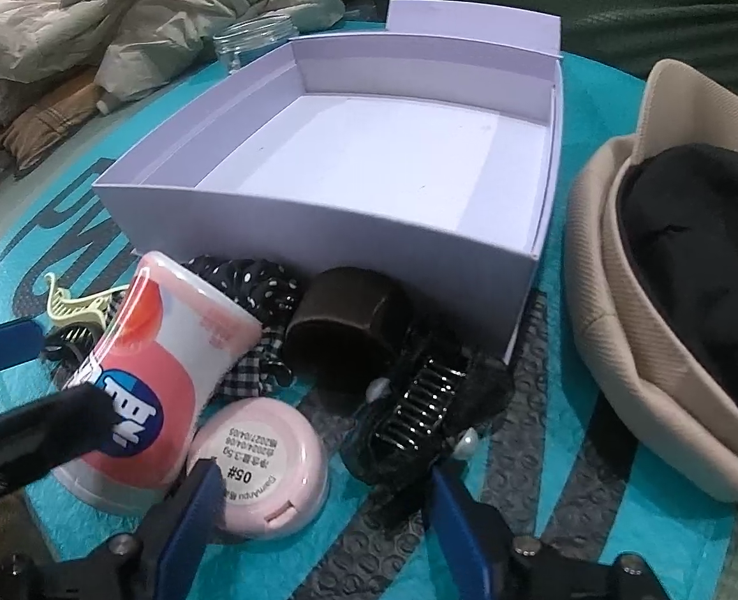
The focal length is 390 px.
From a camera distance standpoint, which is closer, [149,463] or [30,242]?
[149,463]

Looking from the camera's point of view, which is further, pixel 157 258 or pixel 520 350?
pixel 520 350

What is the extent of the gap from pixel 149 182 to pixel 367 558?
23.5 cm

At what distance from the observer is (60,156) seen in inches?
17.04

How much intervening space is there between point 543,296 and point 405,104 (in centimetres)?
19.9

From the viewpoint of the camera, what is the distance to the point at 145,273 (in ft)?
0.346

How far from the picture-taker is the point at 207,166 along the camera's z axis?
0.830ft

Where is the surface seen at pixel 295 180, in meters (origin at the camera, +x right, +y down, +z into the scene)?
(-0.044, -0.075, 0.234)

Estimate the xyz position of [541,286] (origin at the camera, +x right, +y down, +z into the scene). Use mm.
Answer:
(80, -9, 172)

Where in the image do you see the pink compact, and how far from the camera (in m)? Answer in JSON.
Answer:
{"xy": [258, 469], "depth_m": 0.110}

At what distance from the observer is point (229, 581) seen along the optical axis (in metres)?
0.102

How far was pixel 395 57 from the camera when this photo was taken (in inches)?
10.92

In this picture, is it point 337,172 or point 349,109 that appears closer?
point 337,172

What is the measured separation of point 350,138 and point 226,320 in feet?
0.632

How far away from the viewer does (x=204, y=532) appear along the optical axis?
8.2 cm

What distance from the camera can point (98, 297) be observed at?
6.94 inches

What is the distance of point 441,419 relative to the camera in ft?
0.357
